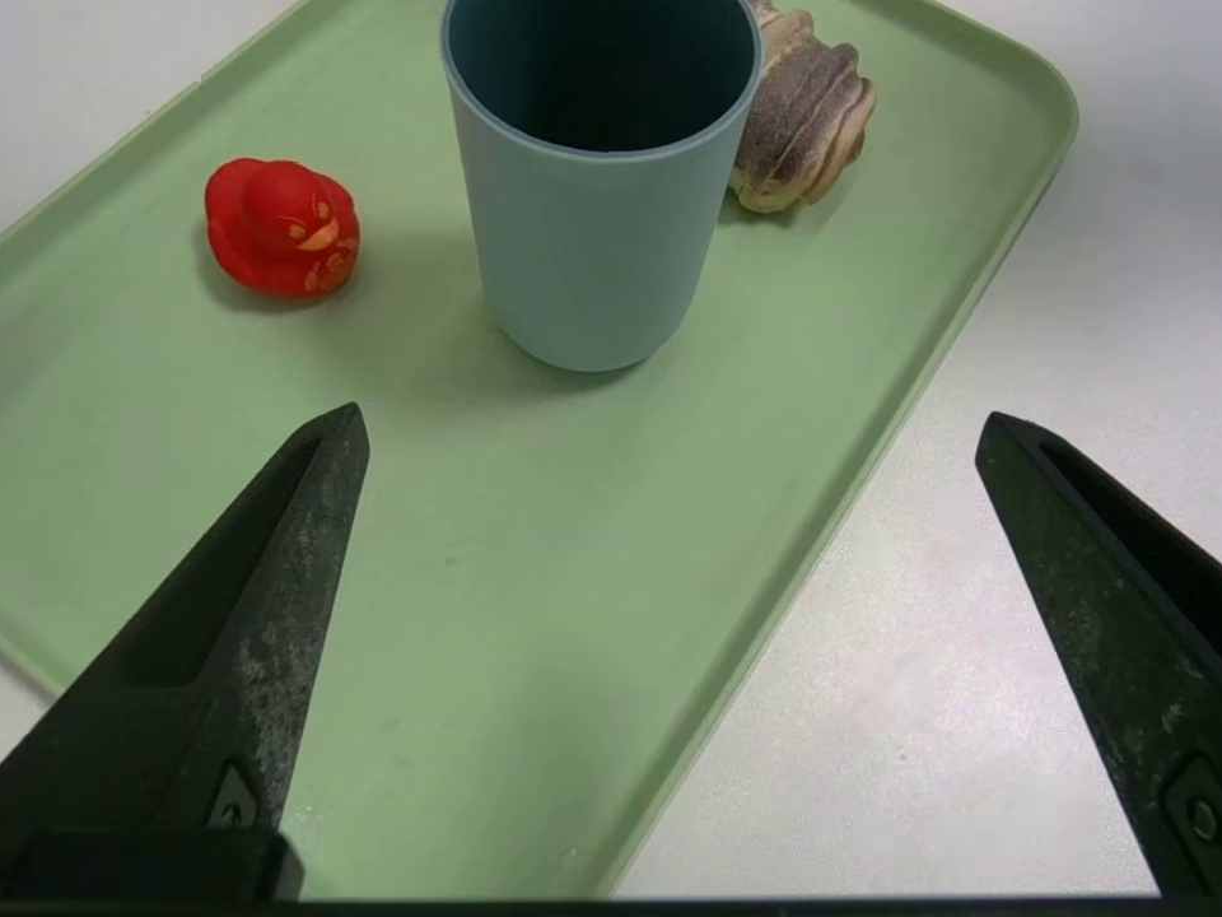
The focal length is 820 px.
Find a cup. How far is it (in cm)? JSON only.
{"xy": [597, 192], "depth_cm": 17.6}
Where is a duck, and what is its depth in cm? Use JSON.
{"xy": [280, 226], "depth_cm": 24.0}
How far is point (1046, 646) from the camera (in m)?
0.24
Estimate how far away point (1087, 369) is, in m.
0.28
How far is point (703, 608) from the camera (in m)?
0.24
